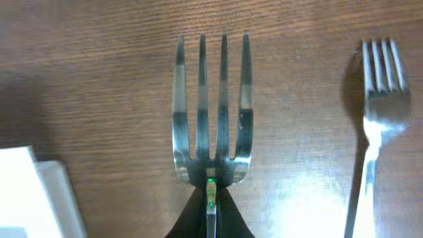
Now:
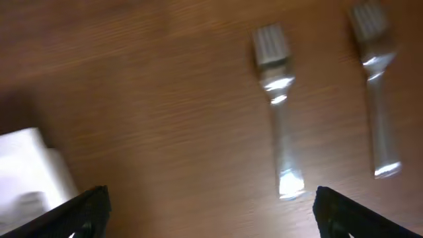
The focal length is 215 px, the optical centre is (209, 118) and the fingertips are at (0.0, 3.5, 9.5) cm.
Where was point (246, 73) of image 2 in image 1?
[337, 105]
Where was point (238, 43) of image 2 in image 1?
[337, 60]
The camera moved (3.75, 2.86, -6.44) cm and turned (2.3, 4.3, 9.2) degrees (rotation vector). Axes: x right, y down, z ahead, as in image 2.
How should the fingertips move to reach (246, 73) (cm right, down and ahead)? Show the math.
Same point in image 1: (337, 105)
Lens distortion: small
Without the rotation = (337, 105) rotated by (-2.3, -4.3, -9.2) degrees = (313, 96)
Shift in x = 313 − 246 = 67 px
Pixels from centre = 313 − 209 = 104 px
Depth = (focal length × move right − pixels from centre × move ahead) ÷ shift = (215 × 3.75 − 104 × (-6.44)) ÷ 67 = (806.25 − (-669.76)) ÷ 67 = 1476.01 ÷ 67 = 22.0 cm
Right of the camera = (x − centre x) × depth ÷ focal length = (246 − 209) × 22.0 ÷ 215 = 3.8 cm
Down from the camera = (y − centre y) × depth ÷ focal length = (73 − 118) × 22.0 ÷ 215 = -4.6 cm
From the fingertips = (right, down, depth) − fingertips = (3.8, -4.6, 22.0) − (0.0, 3.5, 9.5) = (3.8, -8.1, 12.5) cm
Between the fingers? no
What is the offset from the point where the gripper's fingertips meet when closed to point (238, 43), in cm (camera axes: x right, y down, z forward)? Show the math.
Same point in image 1: (337, 60)
Lens distortion: small
Without the rotation = (337, 60) rotated by (-2.3, -4.3, -9.2) degrees = (305, 54)
Shift in x = 305 − 238 = 67 px
Pixels from centre = 305 − 209 = 96 px
Depth = (focal length × move right − pixels from centre × move ahead) ÷ shift = (215 × 3.75 − 96 × (-6.44)) ÷ 67 = (806.25 − (-618.24)) ÷ 67 = 1424.49 ÷ 67 = 21.3 cm
Right of the camera = (x − centre x) × depth ÷ focal length = (238 − 209) × 21.3 ÷ 215 = 2.9 cm
Down from the camera = (y − centre y) × depth ÷ focal length = (43 − 118) × 21.3 ÷ 215 = -7.4 cm
From the fingertips = (right, down, depth) − fingertips = (2.9, -7.4, 21.3) − (0.0, 3.5, 9.5) = (2.9, -10.9, 11.8) cm
Between the fingers? no
